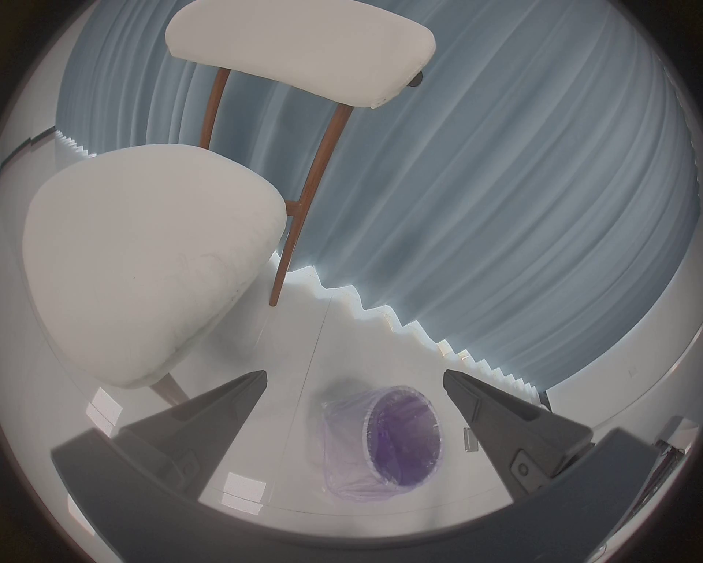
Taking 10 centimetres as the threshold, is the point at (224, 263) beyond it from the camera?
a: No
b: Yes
b

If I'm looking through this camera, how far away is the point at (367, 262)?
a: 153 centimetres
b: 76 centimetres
b

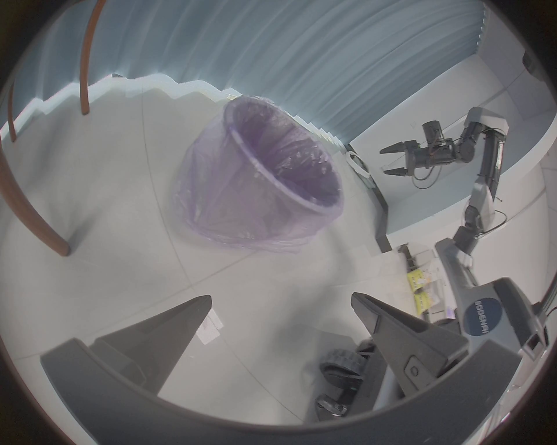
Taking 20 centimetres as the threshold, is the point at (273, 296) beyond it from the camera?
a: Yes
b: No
a

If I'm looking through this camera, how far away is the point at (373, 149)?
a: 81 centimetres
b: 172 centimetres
b

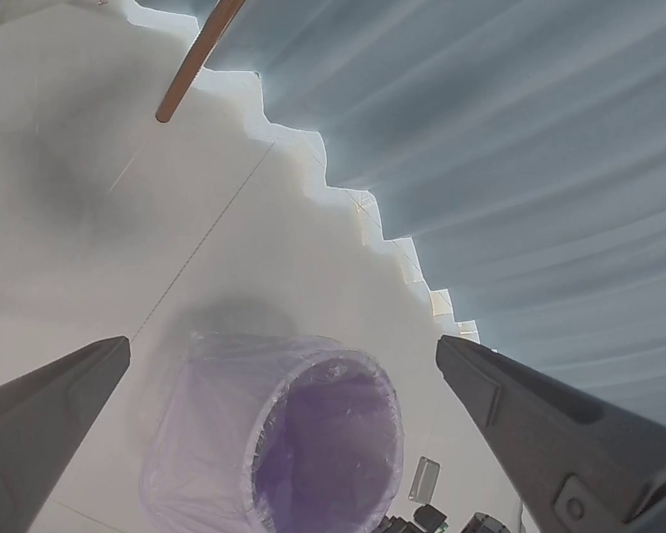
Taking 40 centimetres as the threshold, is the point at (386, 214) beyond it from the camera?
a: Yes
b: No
a

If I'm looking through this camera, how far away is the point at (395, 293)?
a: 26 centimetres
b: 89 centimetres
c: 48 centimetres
b

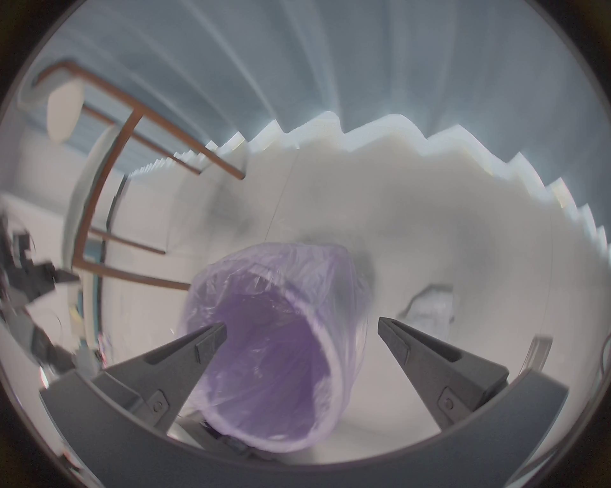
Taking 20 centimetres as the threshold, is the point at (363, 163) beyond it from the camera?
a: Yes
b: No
a

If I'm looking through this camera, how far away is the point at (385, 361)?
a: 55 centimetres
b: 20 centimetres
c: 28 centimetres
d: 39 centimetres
c

